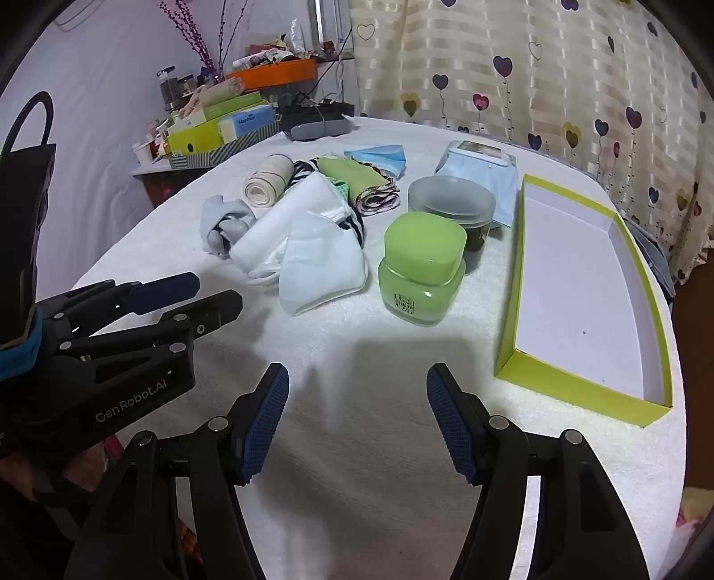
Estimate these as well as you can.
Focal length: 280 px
Q: Drag the green box @ (574,284) horizontally toward the nearest side edge of the frame. Which of its sides is at the back, right or left?
A: left
Q: Relative to the green box @ (574,284), is steering to the left a move toward or away from it?
A: away from
